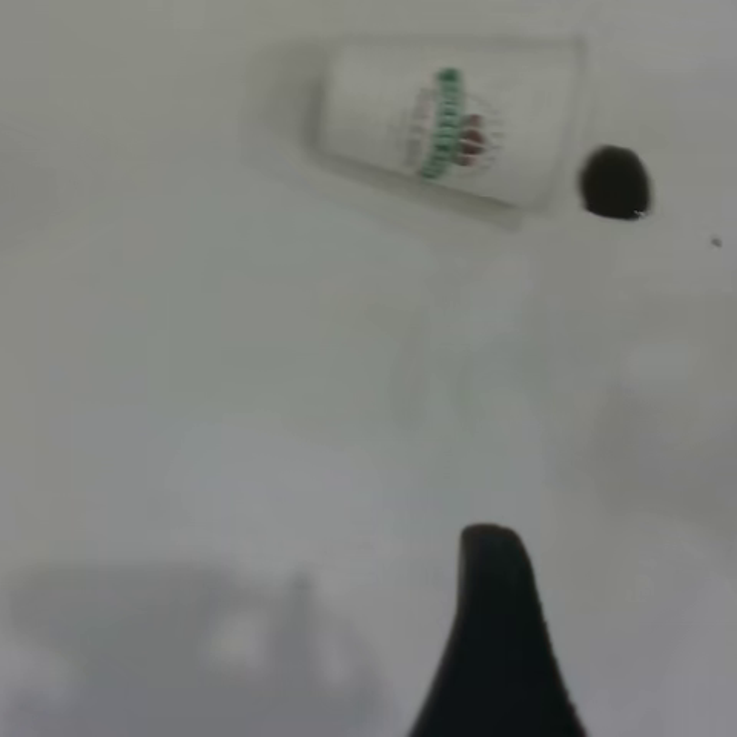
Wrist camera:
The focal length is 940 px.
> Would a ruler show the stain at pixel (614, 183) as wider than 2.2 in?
no
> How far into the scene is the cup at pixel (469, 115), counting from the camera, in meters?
0.445 m
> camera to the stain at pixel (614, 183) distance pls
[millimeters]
532 mm
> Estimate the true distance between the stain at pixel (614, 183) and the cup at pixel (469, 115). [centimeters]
12.8 cm
